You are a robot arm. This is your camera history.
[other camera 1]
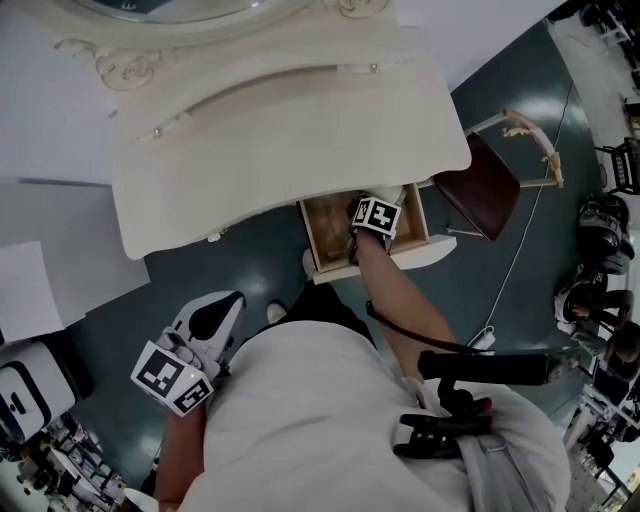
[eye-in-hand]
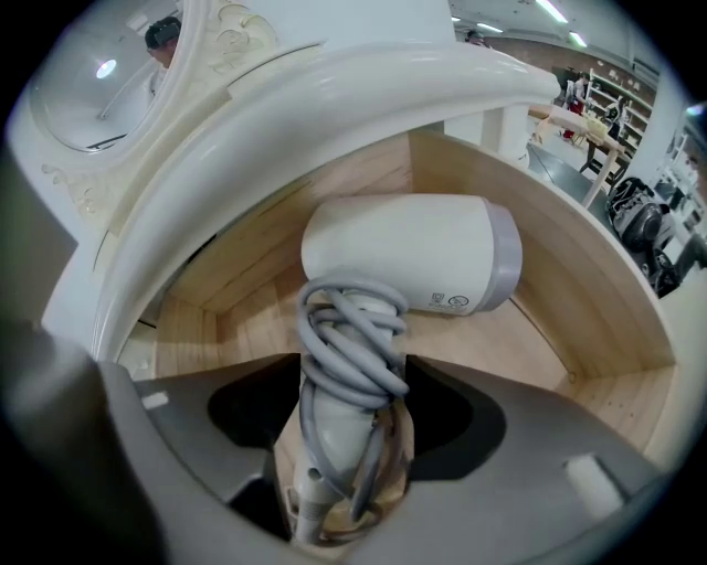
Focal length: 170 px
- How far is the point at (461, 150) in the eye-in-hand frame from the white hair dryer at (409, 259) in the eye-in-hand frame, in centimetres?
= 9.4
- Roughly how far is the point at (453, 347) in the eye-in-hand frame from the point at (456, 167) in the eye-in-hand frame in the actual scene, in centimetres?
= 13.6
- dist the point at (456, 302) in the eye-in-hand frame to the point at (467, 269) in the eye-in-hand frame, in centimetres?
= 2.1
